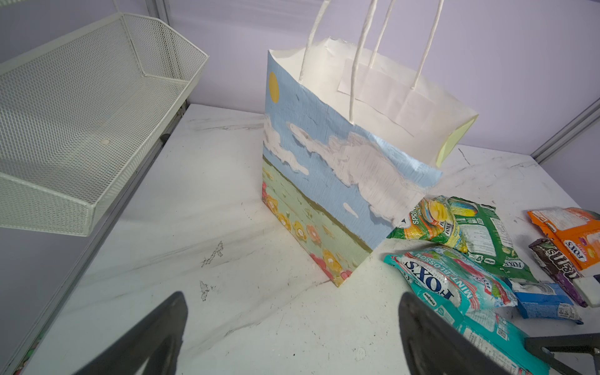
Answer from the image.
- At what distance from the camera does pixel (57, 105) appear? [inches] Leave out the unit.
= 10.5
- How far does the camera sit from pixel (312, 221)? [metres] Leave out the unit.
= 0.315
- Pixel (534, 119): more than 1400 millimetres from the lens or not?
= no
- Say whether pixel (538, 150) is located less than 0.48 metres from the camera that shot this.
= no
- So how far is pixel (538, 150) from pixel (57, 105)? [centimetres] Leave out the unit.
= 122.6
